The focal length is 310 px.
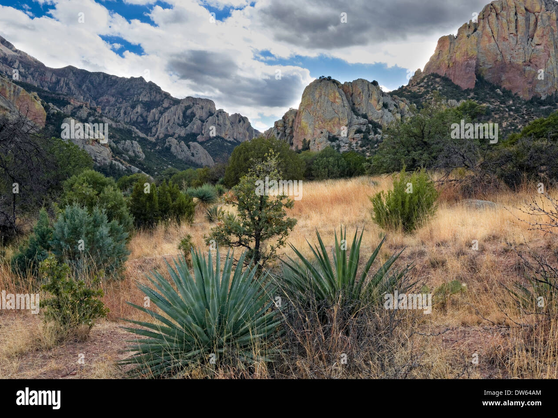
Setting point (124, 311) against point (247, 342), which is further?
point (124, 311)

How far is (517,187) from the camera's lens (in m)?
9.11

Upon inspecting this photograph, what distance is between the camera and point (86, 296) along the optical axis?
399 centimetres

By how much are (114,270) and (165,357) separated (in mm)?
4148

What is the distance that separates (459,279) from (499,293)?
0.76 metres

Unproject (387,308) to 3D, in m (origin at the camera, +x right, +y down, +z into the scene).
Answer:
(1.08, 0.99, 3.12)

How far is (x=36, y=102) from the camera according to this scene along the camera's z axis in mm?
35734

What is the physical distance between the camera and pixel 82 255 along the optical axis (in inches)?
223

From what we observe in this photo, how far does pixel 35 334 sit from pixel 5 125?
3621mm

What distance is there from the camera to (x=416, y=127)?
1472 cm

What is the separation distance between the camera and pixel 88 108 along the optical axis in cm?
6548

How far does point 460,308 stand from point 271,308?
252 centimetres

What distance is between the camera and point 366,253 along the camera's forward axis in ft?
20.6

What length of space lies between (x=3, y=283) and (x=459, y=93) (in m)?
82.0

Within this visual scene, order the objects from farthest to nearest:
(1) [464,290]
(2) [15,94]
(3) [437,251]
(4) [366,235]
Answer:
1. (2) [15,94]
2. (4) [366,235]
3. (3) [437,251]
4. (1) [464,290]

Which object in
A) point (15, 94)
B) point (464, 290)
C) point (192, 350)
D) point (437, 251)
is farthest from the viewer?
point (15, 94)

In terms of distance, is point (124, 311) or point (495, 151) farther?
point (495, 151)

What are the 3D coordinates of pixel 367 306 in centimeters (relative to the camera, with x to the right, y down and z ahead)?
(86, 95, 303)

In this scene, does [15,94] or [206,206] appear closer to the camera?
[206,206]

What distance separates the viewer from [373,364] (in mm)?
2377

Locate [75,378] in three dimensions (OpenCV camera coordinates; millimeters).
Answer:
(-1662, 1392, 2558)

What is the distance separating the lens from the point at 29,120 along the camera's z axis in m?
5.57
